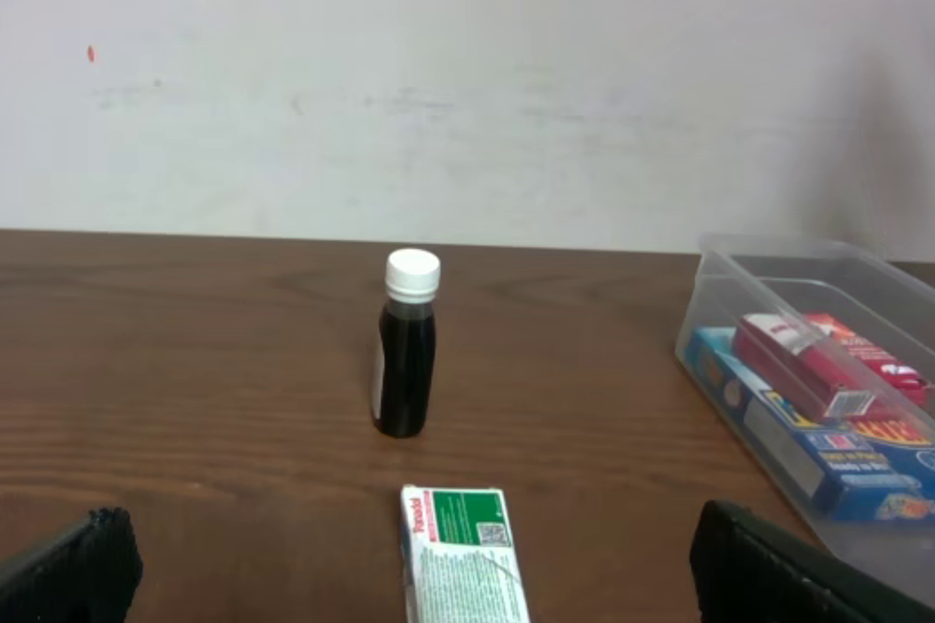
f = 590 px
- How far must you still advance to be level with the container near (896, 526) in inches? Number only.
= 5
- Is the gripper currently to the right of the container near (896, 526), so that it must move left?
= No
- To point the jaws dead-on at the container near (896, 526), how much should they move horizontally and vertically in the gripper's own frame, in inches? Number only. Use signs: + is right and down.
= 9, 5
